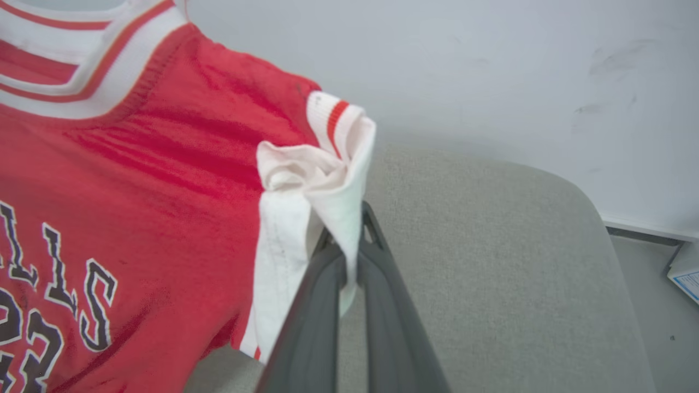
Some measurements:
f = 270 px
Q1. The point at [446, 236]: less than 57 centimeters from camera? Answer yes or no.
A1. Yes.

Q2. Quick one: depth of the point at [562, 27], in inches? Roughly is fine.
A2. Around 14 inches.

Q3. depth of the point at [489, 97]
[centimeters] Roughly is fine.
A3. Looks like 46 centimeters.

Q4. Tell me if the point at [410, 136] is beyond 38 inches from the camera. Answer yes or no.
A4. No.

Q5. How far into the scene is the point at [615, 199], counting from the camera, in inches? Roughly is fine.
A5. The point at [615, 199] sits about 23 inches away.

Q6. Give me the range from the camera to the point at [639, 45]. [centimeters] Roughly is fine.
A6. Close to 34 centimeters.

